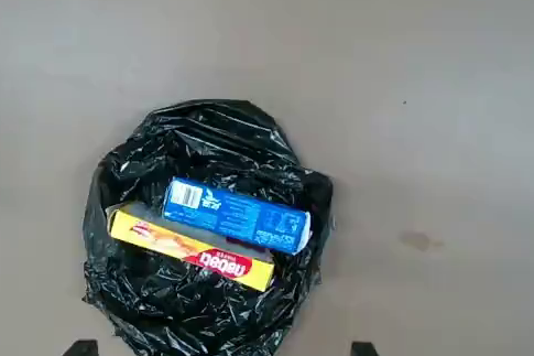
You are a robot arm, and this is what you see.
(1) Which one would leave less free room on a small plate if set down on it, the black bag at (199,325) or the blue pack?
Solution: the black bag
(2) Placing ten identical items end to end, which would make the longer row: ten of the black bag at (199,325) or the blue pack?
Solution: the black bag
